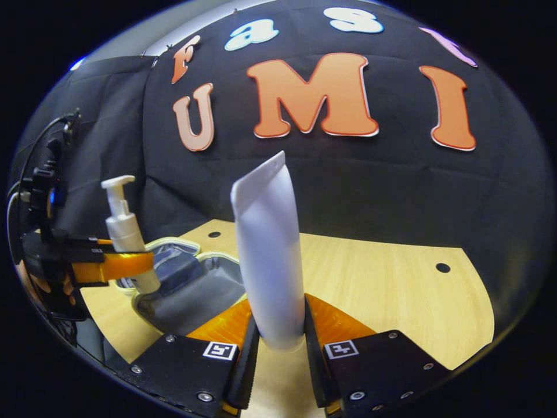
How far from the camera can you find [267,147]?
20.99 inches

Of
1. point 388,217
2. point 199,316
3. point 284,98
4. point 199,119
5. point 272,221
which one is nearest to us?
point 272,221

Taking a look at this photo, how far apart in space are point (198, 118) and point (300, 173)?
0.456 metres

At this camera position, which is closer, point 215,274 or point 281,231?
point 281,231

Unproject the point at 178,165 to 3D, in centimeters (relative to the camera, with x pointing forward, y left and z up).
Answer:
(72.7, 44.7, 22.6)

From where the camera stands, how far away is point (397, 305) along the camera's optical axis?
289 millimetres

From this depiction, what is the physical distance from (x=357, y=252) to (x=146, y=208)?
973mm

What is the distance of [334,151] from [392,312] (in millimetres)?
462

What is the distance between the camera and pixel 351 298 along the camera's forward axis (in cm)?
34.4

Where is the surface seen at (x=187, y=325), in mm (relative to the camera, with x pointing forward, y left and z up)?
(285, 195, -278)

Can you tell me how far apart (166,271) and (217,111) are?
58.0cm

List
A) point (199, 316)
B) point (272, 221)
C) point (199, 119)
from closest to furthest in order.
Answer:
point (272, 221), point (199, 316), point (199, 119)

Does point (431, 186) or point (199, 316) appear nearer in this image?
point (199, 316)

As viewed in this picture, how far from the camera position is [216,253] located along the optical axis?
1.513 ft

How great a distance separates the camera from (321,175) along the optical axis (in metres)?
0.512

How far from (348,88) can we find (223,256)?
1.933 feet

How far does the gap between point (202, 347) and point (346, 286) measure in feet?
1.322

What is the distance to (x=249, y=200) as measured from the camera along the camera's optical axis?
0.082 metres

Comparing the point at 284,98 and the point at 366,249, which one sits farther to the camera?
the point at 366,249

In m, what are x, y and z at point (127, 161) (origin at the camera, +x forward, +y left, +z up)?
(0.643, 0.723, 0.269)

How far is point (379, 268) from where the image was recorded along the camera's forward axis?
16.77 inches

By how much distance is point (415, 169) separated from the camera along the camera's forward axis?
1.247ft

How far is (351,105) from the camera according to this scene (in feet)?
1.220
